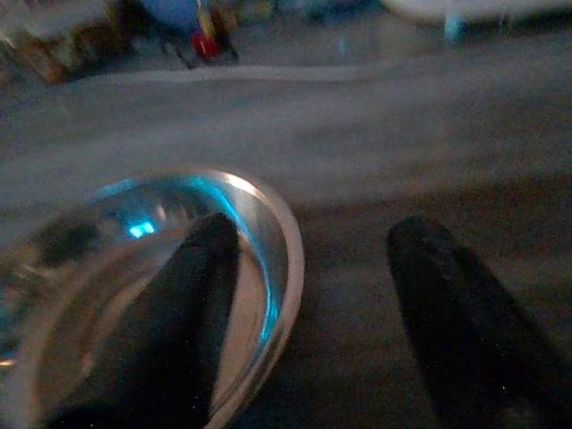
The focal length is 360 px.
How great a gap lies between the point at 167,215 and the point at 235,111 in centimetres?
9.6

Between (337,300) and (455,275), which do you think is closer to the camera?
(455,275)

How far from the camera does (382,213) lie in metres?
0.145

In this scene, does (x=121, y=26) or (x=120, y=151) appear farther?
(x=121, y=26)

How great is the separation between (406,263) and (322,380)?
1.68 inches

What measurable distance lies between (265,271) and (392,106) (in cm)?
12.2

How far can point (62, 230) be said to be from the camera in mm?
176

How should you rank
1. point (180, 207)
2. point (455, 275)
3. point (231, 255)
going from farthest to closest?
point (180, 207), point (231, 255), point (455, 275)

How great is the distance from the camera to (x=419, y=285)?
80 millimetres

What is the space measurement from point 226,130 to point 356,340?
0.161 meters

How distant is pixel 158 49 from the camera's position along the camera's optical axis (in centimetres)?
37.3

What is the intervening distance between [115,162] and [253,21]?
22.1 centimetres

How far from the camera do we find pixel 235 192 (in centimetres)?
15.9

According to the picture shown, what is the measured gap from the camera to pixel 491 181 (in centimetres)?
14.4

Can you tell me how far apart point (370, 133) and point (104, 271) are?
15.0 cm

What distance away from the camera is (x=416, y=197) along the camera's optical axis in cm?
14.7

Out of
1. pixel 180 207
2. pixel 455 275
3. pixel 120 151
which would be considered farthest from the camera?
pixel 120 151

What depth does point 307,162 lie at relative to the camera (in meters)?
0.183

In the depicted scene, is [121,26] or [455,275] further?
[121,26]

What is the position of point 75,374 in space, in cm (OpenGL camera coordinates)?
(-8.5, -6.6, -14.6)

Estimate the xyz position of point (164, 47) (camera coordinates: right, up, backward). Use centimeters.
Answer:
(-12.4, 17.1, -37.3)

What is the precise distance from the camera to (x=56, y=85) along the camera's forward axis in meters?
0.382

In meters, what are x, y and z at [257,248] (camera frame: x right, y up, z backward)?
(-0.011, -0.015, -0.151)
